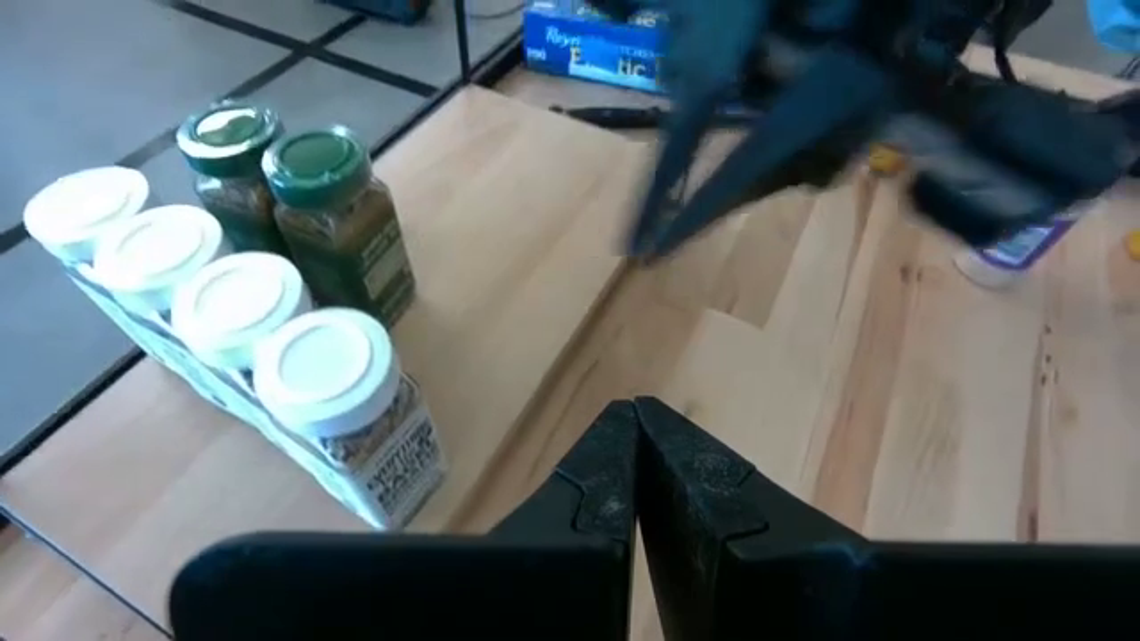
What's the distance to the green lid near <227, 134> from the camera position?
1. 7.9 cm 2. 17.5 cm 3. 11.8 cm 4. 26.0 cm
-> 4
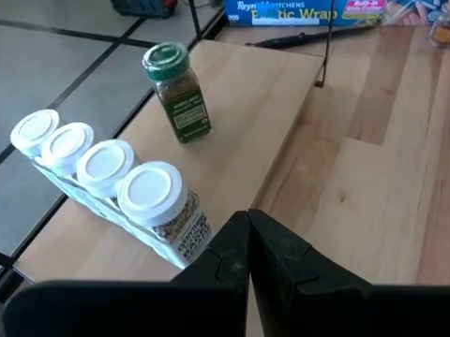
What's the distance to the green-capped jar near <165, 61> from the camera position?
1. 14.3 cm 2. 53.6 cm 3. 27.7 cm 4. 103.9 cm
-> 3
